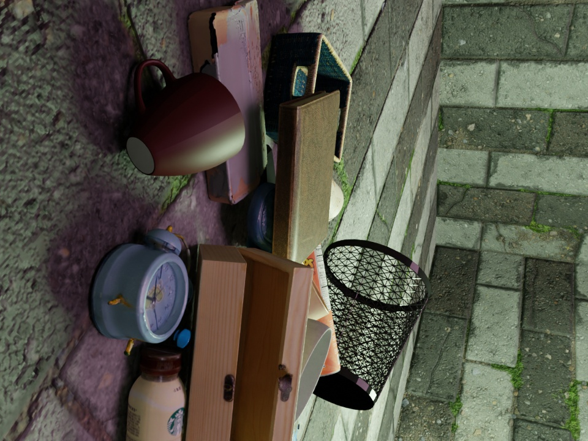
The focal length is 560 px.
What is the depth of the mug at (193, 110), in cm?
50.5
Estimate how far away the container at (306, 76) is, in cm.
83.7
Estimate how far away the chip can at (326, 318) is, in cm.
88.6
